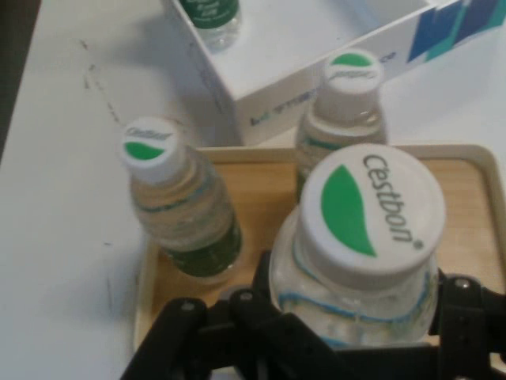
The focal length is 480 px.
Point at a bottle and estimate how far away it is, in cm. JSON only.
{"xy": [183, 209], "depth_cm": 27.8}
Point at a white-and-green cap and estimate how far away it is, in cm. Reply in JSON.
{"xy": [153, 150], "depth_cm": 24.3}
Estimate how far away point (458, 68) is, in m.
0.48
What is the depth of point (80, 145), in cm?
47.7
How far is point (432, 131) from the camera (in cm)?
45.2
